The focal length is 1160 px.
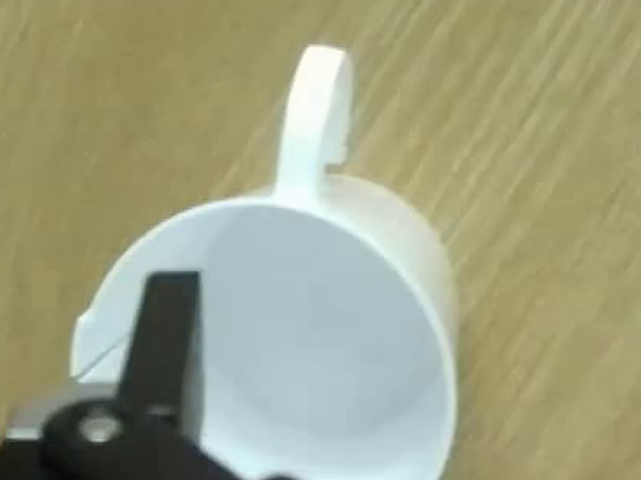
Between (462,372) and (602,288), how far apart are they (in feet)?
0.128

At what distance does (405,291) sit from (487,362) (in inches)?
3.08

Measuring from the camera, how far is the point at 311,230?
209mm

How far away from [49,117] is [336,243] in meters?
0.113

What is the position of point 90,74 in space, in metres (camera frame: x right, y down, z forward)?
(-0.058, -0.042, 0.287)

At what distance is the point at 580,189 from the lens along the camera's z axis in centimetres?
27.0

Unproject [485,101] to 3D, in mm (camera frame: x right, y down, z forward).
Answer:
(39, -33, 271)

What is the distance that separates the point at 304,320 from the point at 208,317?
0.73 inches

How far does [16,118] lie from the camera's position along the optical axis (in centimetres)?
29.3

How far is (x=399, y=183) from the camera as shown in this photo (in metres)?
0.277

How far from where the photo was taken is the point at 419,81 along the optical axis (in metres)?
0.273

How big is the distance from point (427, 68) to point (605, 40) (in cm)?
4.1

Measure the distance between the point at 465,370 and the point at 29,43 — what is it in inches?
5.34

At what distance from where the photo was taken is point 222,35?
0.916ft

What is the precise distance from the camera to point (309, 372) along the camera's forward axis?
0.221 metres

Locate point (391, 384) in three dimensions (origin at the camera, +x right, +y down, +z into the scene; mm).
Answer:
(13, 27, 216)

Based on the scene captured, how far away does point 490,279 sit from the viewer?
0.277 meters

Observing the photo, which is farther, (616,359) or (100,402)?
(616,359)

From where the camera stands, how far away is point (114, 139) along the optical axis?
288mm
